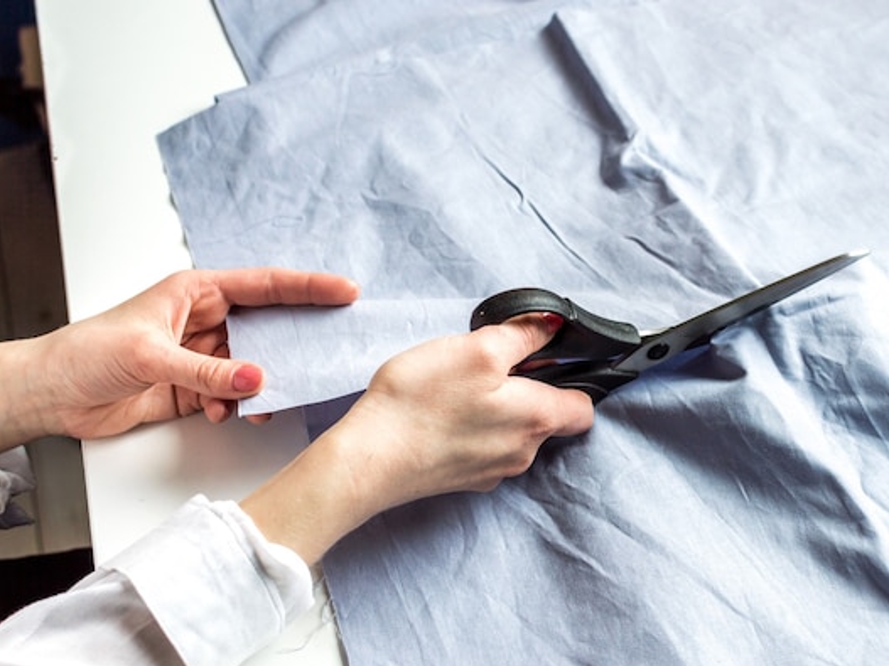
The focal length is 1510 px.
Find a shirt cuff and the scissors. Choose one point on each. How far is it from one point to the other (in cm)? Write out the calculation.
Shirt cuff: pixel (216, 585), depth ≈ 70.1 cm
Scissors: pixel (623, 343), depth ≈ 77.1 cm
Difference in the image plane ≈ 22.4 cm
Depth difference = 77.1 - 70.1 = 7.0 cm
Straight-line distance = √(difference in the image plane² + depth difference²) = √(22.4² + 7.0²) = 23.5 cm
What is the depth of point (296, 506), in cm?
72.3
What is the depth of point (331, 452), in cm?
73.6
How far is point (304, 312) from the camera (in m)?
0.817
